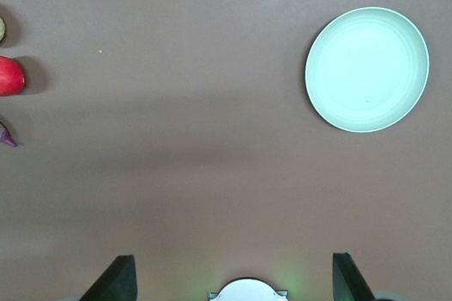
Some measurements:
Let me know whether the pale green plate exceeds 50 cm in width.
no
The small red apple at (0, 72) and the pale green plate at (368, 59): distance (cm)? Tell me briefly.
It comes to 64.7 cm.
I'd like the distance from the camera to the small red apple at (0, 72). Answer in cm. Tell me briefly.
56.3 cm.
